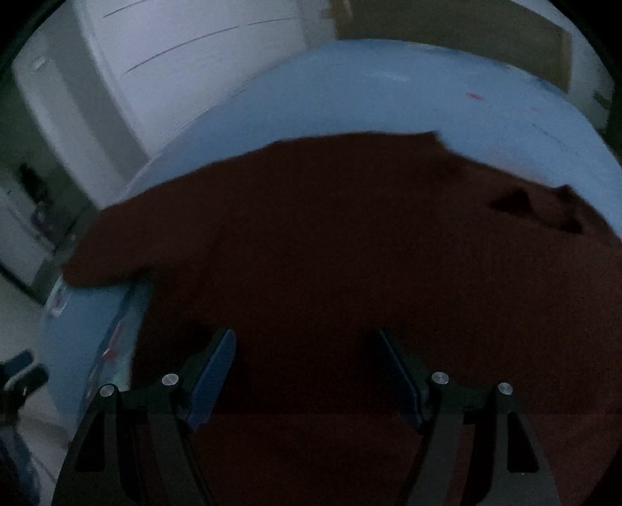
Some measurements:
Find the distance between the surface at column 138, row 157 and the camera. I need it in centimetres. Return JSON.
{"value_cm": 74}

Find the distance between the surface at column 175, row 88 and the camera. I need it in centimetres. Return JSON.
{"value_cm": 67}

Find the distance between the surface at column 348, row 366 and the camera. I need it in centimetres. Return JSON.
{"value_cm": 12}

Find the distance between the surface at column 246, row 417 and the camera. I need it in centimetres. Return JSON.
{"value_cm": 11}

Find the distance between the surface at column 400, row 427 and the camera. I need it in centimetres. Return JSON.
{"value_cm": 10}

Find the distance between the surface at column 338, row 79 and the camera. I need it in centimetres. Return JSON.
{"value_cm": 41}

